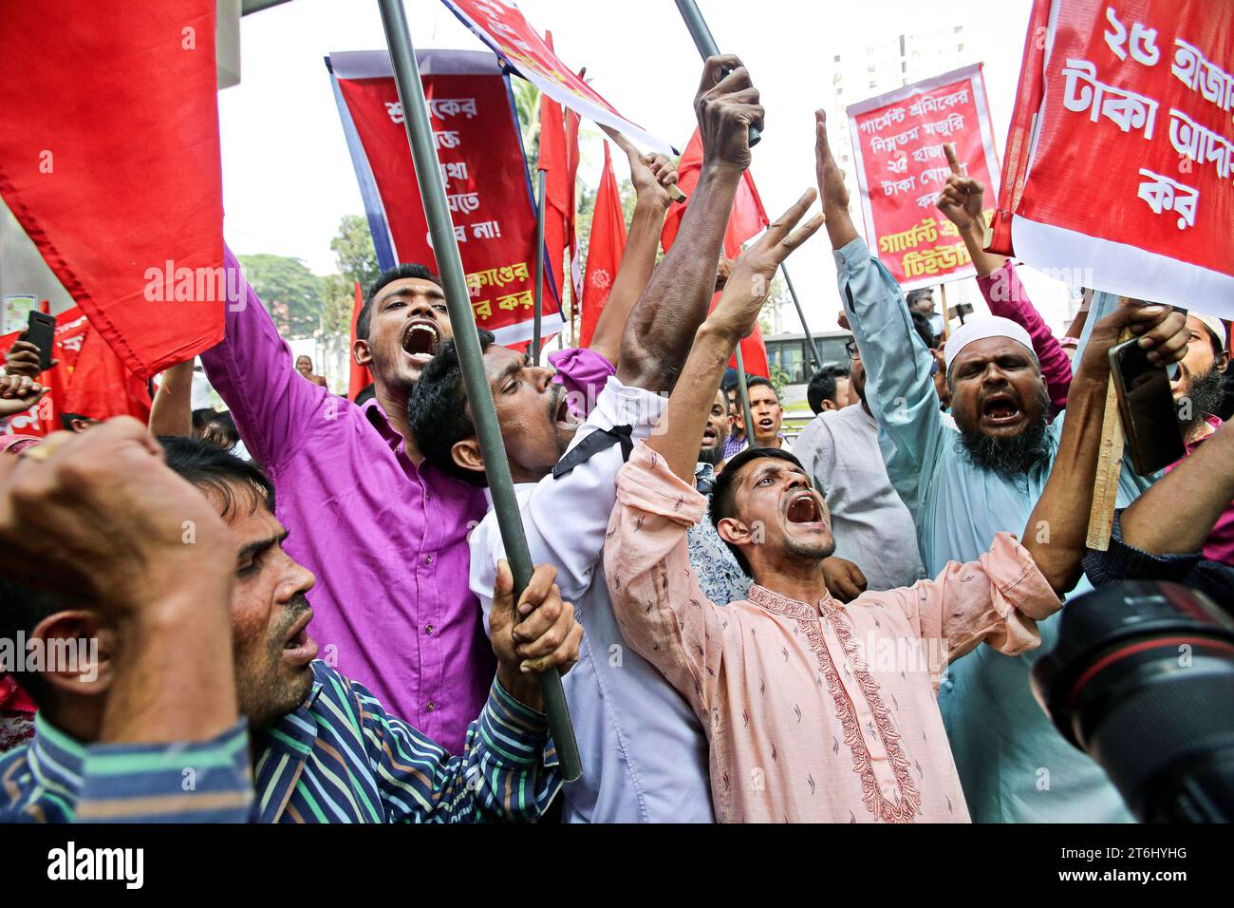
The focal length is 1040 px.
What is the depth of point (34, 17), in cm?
129.4
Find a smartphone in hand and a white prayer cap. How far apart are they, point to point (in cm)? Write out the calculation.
Smartphone in hand: pixel (1146, 409), depth ≈ 137.2 cm
White prayer cap: pixel (983, 332), depth ≈ 199.6 cm
Offset across the image ≈ 17.3 cm
Depth offset = 199.6 − 137.2 = 62.4 cm
Straight-line distance = √(offset across the image² + depth offset²) = √(17.3² + 62.4²) = 64.8 cm
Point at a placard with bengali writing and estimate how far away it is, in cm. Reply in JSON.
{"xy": [463, 177], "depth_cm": 239.2}
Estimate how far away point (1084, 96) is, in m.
1.448
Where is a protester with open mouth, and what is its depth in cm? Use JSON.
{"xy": [974, 506], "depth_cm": 181.4}
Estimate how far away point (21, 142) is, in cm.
127.7
